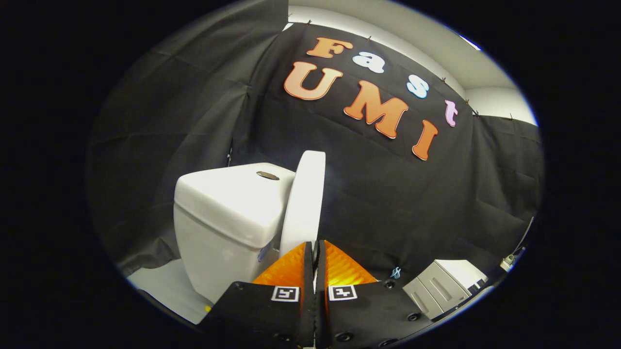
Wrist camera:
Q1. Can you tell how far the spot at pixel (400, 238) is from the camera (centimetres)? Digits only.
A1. 115

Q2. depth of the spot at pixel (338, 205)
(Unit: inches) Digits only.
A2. 44

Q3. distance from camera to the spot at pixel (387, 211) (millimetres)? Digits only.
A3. 1113

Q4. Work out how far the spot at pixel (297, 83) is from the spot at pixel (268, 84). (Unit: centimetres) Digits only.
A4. 24

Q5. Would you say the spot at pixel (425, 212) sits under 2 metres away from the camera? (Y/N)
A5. Y

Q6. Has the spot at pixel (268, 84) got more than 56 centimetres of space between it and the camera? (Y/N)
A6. Y

